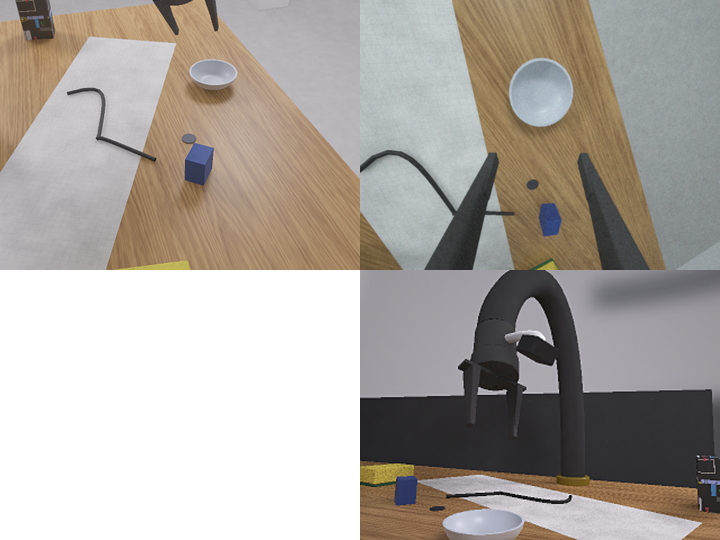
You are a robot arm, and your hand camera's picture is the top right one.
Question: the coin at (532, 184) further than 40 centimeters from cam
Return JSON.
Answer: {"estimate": false}

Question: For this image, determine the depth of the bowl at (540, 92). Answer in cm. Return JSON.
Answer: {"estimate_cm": 21.4}

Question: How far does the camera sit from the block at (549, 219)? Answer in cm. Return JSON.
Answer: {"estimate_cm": 26.4}

